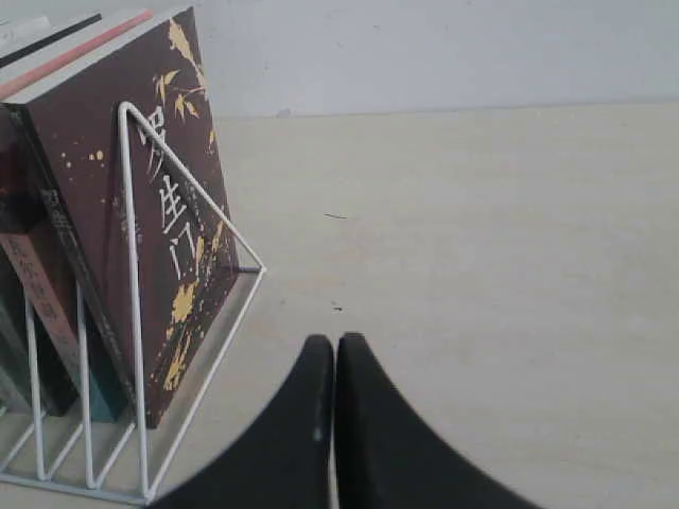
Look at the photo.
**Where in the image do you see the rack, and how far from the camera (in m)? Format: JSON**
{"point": [133, 266], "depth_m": 0.260}

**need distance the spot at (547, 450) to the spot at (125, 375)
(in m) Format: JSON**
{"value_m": 0.230}

